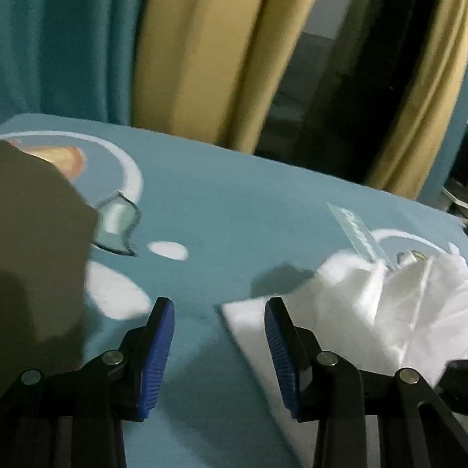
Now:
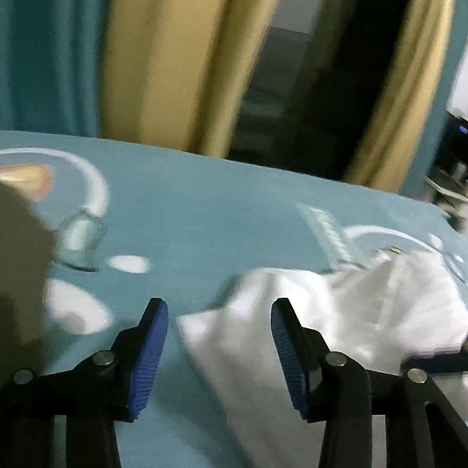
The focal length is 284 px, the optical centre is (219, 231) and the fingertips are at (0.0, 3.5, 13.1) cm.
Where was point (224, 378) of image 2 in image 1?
[266, 366]
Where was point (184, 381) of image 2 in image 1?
[221, 371]
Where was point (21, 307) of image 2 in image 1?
[56, 290]
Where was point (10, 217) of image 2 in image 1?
[47, 194]
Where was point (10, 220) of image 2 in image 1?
[47, 197]
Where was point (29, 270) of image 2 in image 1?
[67, 250]
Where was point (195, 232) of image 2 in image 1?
[231, 224]
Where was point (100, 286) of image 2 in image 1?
[138, 271]
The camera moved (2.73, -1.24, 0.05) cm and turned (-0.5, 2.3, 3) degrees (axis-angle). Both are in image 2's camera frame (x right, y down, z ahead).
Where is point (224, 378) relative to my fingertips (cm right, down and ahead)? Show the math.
Same point in image 1: (266, 366)
Lens distortion: too large to triangulate
Depth ≈ 18.0 cm
Right of the camera ≈ 0.4 cm
Down from the camera ≈ 10.3 cm
Offset = (right, down, depth) - fingertips = (0.4, 10.3, 18.0) - (0.0, 3.5, 13.1) = (0.4, 6.8, 4.9) cm
Between the fingers? no
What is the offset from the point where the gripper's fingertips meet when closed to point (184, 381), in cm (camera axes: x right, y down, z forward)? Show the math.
Same point in image 1: (221, 371)
Lens distortion: too large to triangulate
Depth ≈ 17.6 cm
Right of the camera ≈ -2.4 cm
Down from the camera ≈ 10.4 cm
Offset = (right, down, depth) - fingertips = (-2.4, 10.4, 17.6) - (0.0, 3.5, 13.1) = (-2.4, 6.9, 4.5) cm
Between the fingers? no
